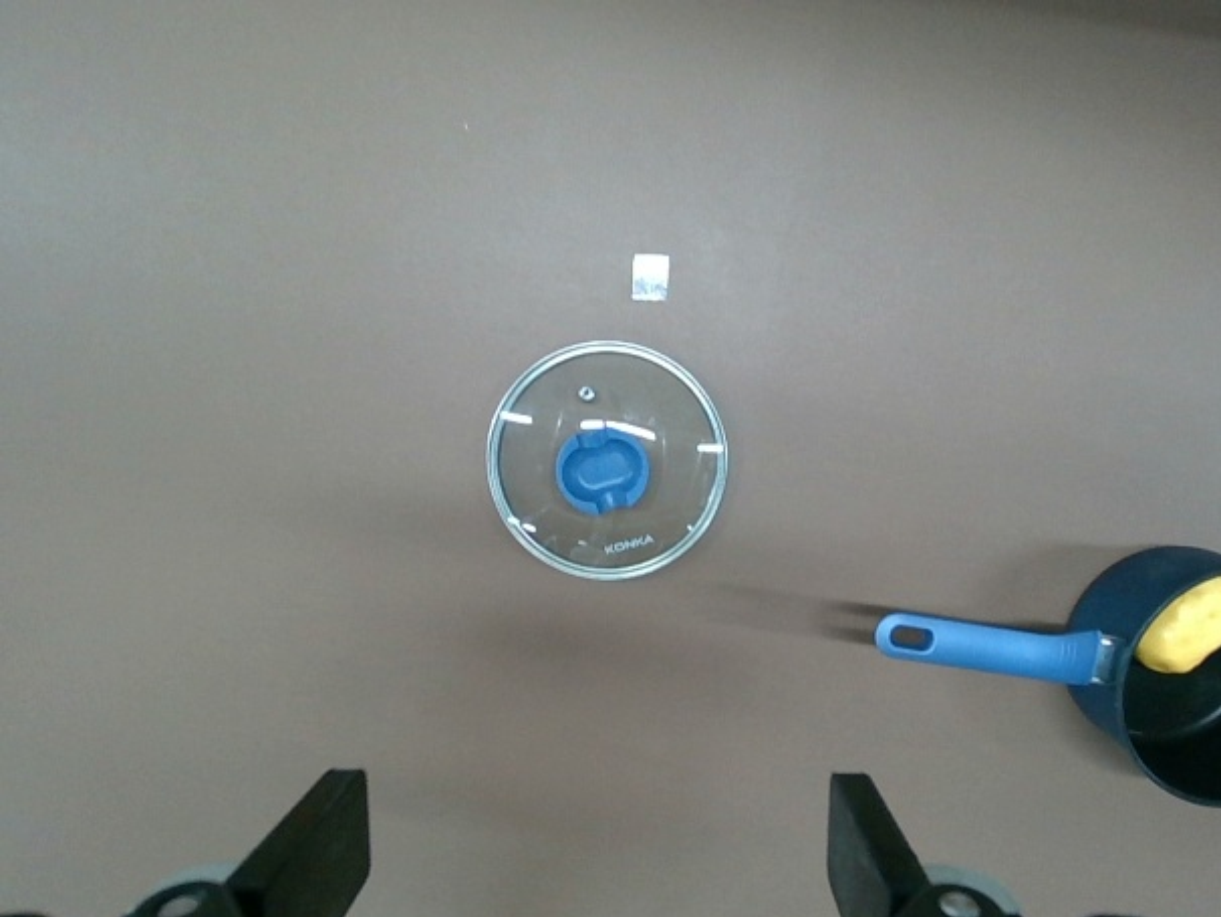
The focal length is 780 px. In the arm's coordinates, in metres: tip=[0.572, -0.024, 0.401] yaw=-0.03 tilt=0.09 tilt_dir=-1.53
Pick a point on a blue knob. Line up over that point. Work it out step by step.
Blue knob: pixel (601, 464)
Spot straight below the gripper: (632, 488)
Error right in the image ~ -0.020 m
Error up in the image ~ 0.015 m
Image right, in the arm's axes = (cos(yaw), sin(yaw)) = (cos(-0.03), sin(-0.03)) = (1.000, -0.030)
Image up, in the arm's axes = (-sin(yaw), cos(yaw)) = (0.030, 1.000)
Move = error right * image right + error up * image up = -0.020 * (1.000, -0.030) + 0.015 * (0.030, 1.000) = (-0.020, 0.016) m
Goal = tip + move = (0.572, -0.024) + (-0.020, 0.016) = (0.552, -0.008) m
Distance to move = sqrt((-0.020)**2 + 0.016**2) = 0.026 m
Already lined up (within 0.02 m)? 0.026 >= 0.02, so no
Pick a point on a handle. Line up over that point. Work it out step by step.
Handle: pixel (1076, 656)
Spot straight below the gripper: (632, 488)
Error right in the image ~ 0.286 m
Error up in the image ~ -0.107 m
Image right, in the arm's axes = (cos(yaw), sin(yaw)) = (cos(-0.03), sin(-0.03)) = (1.000, -0.030)
Image up, in the arm's axes = (-sin(yaw), cos(yaw)) = (0.030, 1.000)
Move = error right * image right + error up * image up = 0.286 * (1.000, -0.030) + (-0.107) * (0.030, 1.000) = (0.283, -0.116) m
Goal = tip + move = (0.572, -0.024) + (0.283, -0.116) = (0.855, -0.140) m
Distance to move = sqrt(0.283**2 + (-0.116)**2) = 0.306 m
Already lined up (within 0.02 m)? 0.306 >= 0.02, so no
